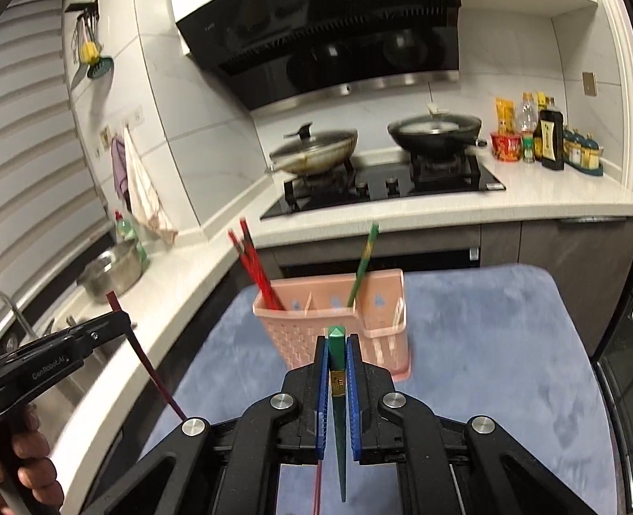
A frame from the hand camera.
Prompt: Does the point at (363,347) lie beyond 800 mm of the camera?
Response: no

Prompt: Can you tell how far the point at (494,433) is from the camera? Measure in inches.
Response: 2.1 in

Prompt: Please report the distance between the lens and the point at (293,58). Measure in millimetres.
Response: 893 mm

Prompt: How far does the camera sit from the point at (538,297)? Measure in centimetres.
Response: 39.4 cm

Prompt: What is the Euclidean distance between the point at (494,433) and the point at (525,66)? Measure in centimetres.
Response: 138.2 cm

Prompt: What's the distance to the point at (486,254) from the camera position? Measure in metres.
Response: 0.687 m

